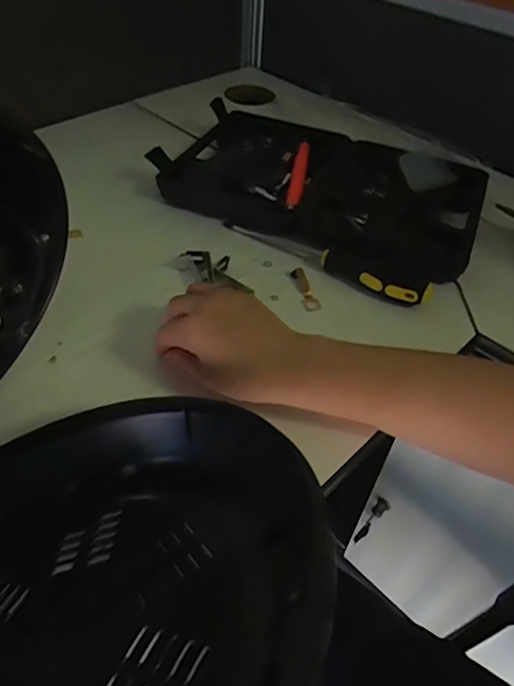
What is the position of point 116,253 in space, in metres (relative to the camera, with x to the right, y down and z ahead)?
(-0.145, -0.093, 0.522)

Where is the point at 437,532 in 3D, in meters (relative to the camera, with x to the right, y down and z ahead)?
(0.257, 0.270, 0.725)

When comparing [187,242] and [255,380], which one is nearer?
[255,380]

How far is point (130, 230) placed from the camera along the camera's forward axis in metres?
0.54

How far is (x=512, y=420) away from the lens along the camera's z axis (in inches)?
12.73

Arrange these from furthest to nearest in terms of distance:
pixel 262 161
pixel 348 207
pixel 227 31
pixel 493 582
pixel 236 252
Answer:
pixel 227 31, pixel 493 582, pixel 262 161, pixel 348 207, pixel 236 252

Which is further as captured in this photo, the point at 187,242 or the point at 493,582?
the point at 493,582

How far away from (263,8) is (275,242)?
20.44 inches

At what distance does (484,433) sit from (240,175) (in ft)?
1.30

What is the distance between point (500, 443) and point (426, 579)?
0.52m

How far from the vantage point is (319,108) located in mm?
732

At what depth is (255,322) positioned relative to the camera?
0.35 meters

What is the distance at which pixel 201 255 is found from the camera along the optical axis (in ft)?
1.60

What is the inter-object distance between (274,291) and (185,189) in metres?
0.18

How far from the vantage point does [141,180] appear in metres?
0.59

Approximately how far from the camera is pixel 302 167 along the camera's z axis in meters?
0.60

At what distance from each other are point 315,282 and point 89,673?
0.36 metres

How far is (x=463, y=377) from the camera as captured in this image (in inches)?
13.32

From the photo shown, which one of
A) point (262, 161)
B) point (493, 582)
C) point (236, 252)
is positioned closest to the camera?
point (236, 252)

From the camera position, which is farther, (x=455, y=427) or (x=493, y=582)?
(x=493, y=582)

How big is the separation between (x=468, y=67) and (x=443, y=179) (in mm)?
114

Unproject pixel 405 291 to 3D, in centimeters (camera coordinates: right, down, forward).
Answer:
(13.3, -4.6, 45.3)

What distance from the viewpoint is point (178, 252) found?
0.51 metres
